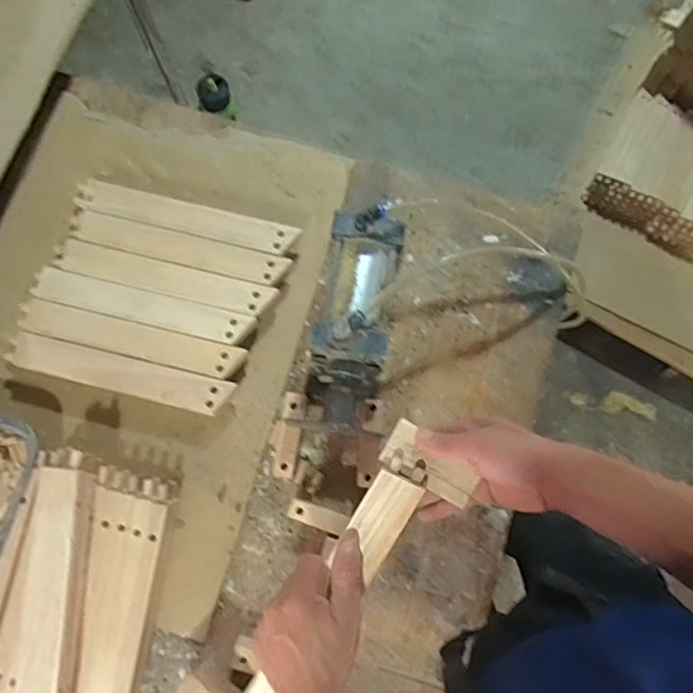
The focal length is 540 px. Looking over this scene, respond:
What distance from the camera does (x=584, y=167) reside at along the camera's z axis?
1377mm

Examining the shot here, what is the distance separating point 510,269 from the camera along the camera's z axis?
0.77 metres

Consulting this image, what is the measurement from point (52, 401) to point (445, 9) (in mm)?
1515

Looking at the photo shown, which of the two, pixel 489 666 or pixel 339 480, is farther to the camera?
pixel 339 480

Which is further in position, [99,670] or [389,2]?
[389,2]

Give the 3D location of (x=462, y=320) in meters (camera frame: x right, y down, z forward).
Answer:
(0.161, -0.036, 0.748)

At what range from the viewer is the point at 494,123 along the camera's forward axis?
1.53 m

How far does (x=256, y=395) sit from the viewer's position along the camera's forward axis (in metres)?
0.71

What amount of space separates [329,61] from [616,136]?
817mm

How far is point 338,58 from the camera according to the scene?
1.58 m

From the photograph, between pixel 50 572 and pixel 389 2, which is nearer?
pixel 50 572

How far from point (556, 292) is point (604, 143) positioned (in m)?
0.84

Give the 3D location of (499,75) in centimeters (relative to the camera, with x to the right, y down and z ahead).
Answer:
(43.5, -77.3, 154.2)

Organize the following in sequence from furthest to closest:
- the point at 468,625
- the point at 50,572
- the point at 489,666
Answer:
the point at 468,625
the point at 50,572
the point at 489,666

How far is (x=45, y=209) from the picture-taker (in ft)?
2.49

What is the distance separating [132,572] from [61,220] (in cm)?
48.3

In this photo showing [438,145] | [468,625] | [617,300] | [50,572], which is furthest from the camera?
[438,145]

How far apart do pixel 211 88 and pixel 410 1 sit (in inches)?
27.49

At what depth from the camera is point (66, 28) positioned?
765 millimetres

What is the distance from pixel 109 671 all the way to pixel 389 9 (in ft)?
5.65

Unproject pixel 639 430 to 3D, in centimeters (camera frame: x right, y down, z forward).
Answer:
(73.6, 21.2, 136.1)

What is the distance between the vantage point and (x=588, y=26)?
1535mm

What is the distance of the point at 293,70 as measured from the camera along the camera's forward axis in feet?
5.11
